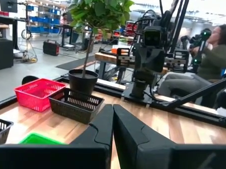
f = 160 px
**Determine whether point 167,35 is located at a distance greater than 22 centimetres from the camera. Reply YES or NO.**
YES.

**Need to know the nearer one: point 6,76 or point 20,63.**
point 6,76

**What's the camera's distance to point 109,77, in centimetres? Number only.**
227.0

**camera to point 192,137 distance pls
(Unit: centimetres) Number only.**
56.1

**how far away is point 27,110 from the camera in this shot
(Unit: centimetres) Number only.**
50.9

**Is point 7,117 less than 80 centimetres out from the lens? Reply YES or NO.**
YES.

